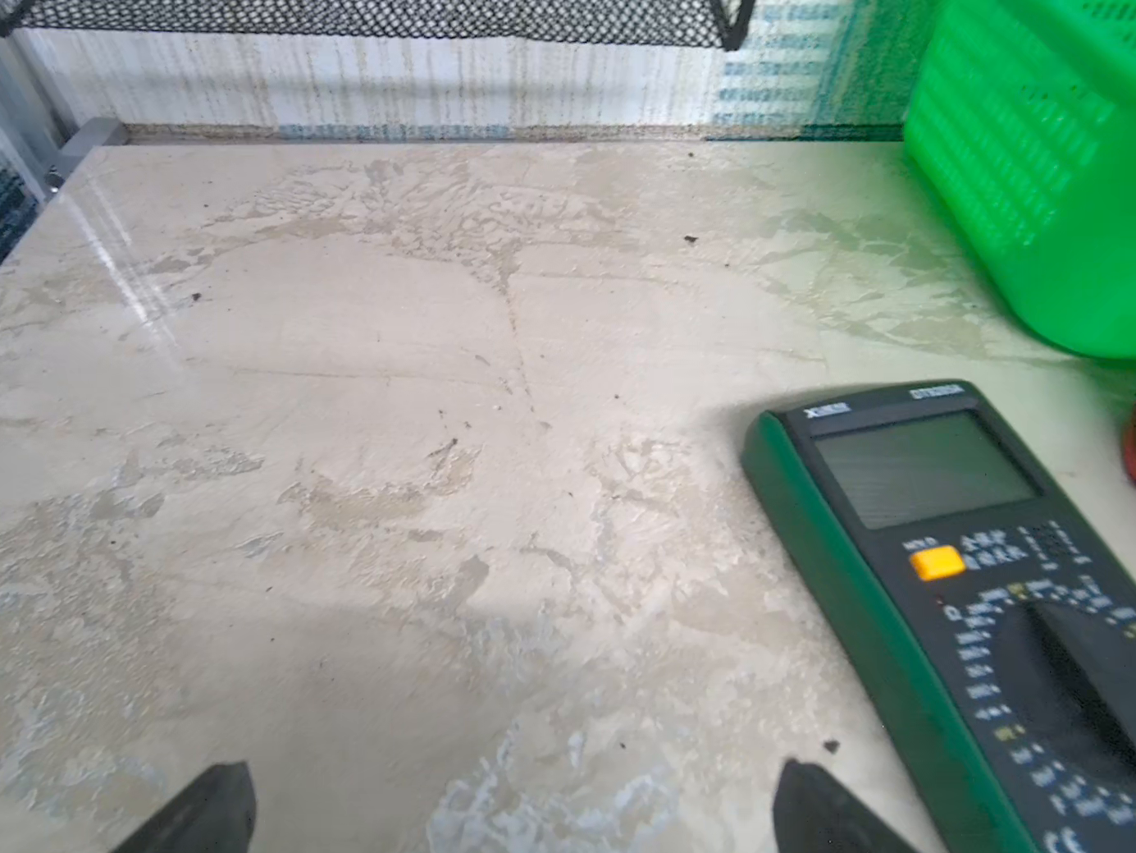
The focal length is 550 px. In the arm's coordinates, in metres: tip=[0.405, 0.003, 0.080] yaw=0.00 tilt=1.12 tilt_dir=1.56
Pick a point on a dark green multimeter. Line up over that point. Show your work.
Dark green multimeter: at (1033, 648)
Going straight down, the gripper lands at: (513, 835)
Gap right in the picture ≈ 0.141 m
Gap up in the picture ≈ 0.037 m
Picture right, in the arm's axes = (cos(yaw), sin(yaw)) = (cos(0.00), sin(0.00)) = (1.000, 0.000)
Picture up, in the arm's axes = (-sin(yaw), cos(yaw)) = (0.000, 1.000)
Move = gap right * picture right + gap up * picture up = 0.141 * (1.000, 0.000) + 0.037 * (0.000, 1.000) = (0.141, 0.037) m
Target = tip + move = (0.405, 0.003) + (0.141, 0.037) = (0.546, 0.040) m
Length of the move = sqrt(0.141^2 + 0.037^2) = 0.146 m
Lined up already (within 0.02 m)? 0.146 >= 0.02, so no
